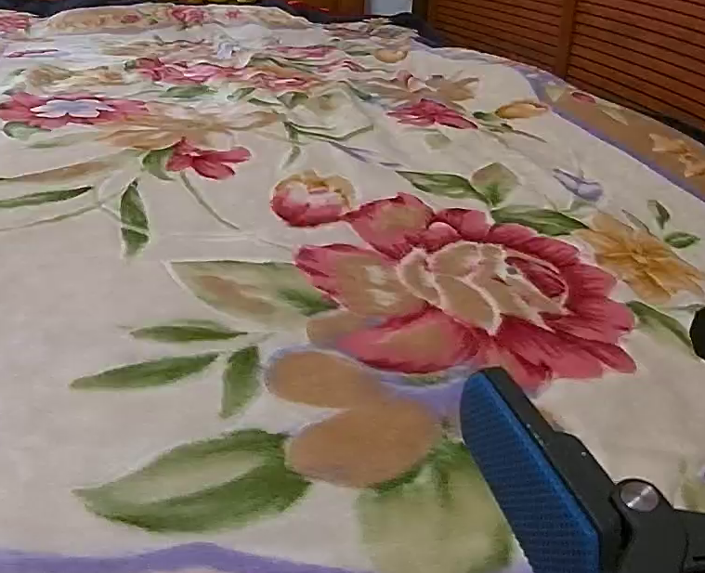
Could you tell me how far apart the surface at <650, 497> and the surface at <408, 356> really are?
26.3cm
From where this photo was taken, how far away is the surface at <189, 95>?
78.1cm
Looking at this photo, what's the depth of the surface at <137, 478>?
22.6cm
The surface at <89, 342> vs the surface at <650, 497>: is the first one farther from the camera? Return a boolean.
true
